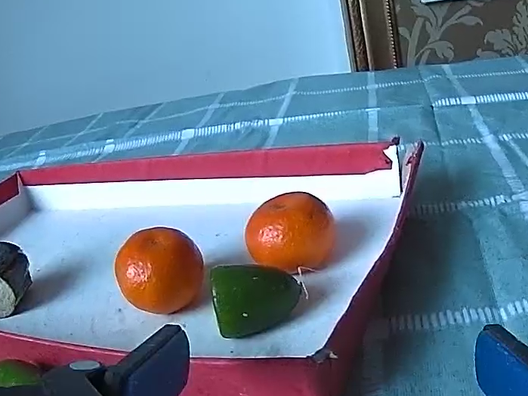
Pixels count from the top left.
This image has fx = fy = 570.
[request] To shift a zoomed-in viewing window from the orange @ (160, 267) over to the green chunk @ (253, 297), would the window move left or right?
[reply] Right
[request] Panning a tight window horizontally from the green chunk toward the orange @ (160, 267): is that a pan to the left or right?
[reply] Left
